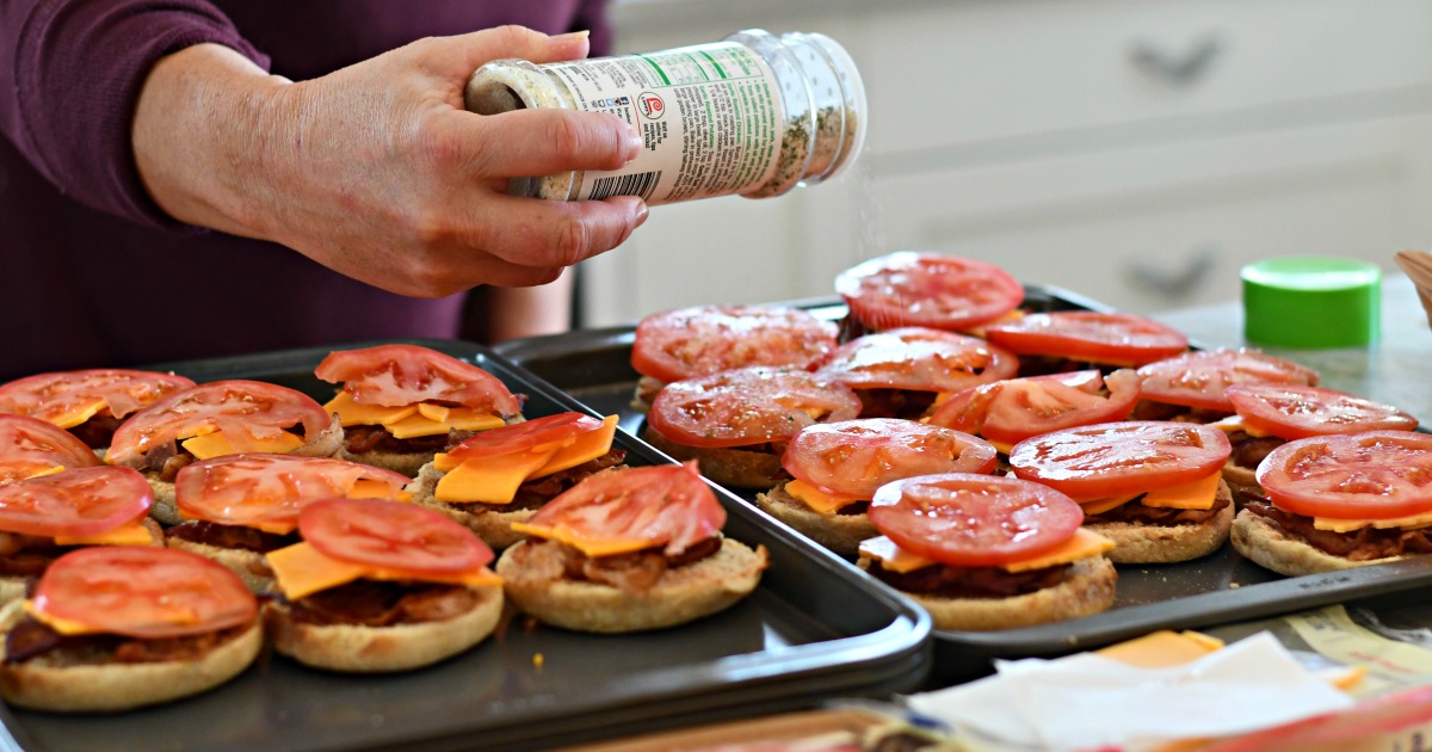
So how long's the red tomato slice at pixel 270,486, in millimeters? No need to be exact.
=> Approximately 78 mm.
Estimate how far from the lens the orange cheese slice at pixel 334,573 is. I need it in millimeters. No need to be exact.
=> 691 mm from the camera.
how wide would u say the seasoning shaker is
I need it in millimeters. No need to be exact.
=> About 52 mm, judging by the image.
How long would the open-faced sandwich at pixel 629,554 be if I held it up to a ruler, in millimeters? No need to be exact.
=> Probably 85 mm.
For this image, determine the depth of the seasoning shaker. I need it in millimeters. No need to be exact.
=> It's 781 mm away.
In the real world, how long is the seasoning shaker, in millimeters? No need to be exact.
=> Probably 138 mm.
